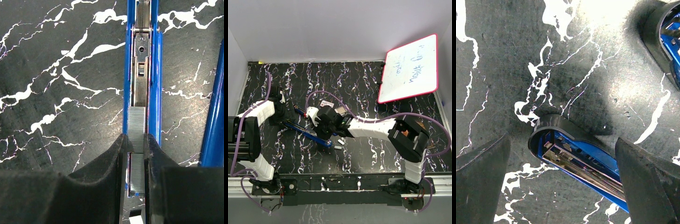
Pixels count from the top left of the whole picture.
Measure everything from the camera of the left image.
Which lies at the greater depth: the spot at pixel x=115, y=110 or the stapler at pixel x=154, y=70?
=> The spot at pixel x=115, y=110
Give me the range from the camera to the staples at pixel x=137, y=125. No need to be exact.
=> Approximately 15cm
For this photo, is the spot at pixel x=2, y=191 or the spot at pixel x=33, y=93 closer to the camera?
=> The spot at pixel x=2, y=191
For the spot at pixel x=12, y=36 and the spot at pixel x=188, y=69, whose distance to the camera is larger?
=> The spot at pixel x=12, y=36
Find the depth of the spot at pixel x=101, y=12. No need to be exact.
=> Approximately 19cm
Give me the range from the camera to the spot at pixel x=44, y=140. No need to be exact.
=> Approximately 21cm
